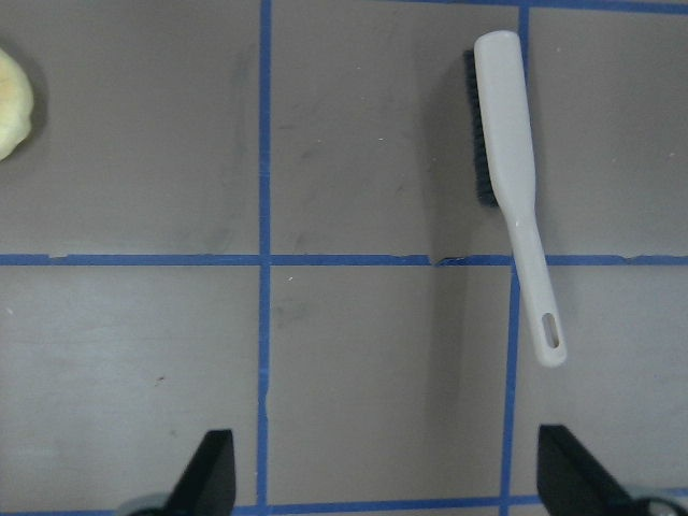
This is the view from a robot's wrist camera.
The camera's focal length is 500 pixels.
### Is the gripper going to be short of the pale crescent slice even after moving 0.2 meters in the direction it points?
Yes.

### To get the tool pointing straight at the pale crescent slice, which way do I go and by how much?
Left by 0.285 meters; up by 0.174 meters.

